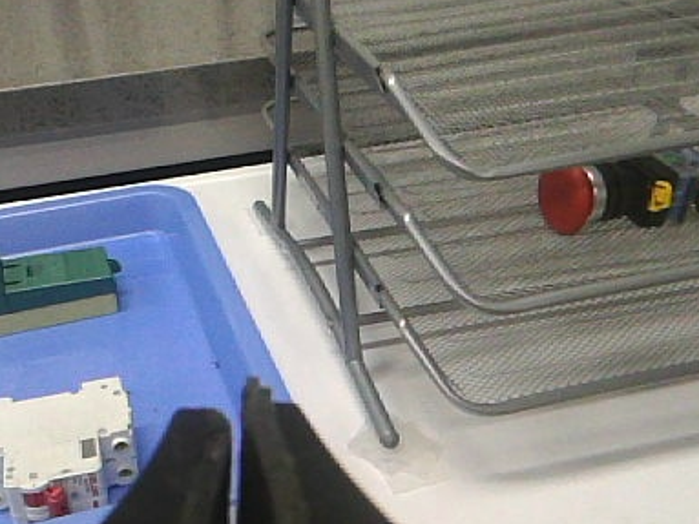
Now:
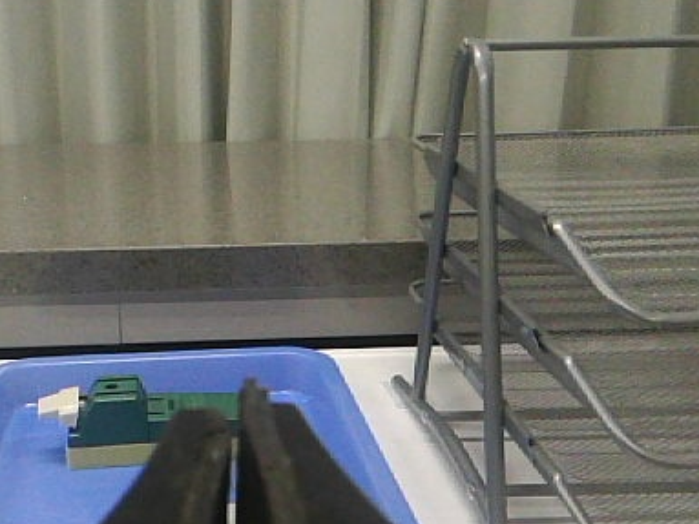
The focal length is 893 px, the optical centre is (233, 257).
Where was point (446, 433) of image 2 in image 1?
[303, 263]
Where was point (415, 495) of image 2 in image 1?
[278, 330]
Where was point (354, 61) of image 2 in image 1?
out of view
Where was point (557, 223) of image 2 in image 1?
[391, 78]
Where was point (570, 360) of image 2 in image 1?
[409, 216]
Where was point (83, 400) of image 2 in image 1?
out of view
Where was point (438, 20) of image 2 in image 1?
out of view
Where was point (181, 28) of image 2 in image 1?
out of view
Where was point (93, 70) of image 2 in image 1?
out of view
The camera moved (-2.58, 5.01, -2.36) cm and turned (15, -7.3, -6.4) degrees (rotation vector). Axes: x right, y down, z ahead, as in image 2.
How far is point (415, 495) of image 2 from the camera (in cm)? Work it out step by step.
Match in image 1: (278, 330)
Lens distortion: small
With the camera's turn undone = (278, 330) rotated by (-15, 7.3, 6.4) degrees = (377, 591)
Disparity in y = 591 - 495 = 96 px
Pixels from centre = 591 - 257 = 334 px
Depth = (focal length · move down - pixels from centre · move ahead) / disparity = (893 · 5.01 - 334 · (-2.36)) / 96 = (4473.93 - (-788.24)) / 96 = 5262.17 / 96 = 54.8 cm
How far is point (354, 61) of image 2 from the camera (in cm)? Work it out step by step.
Match in image 1: out of view, so can't triangulate
Depth ≈ 130.9 cm
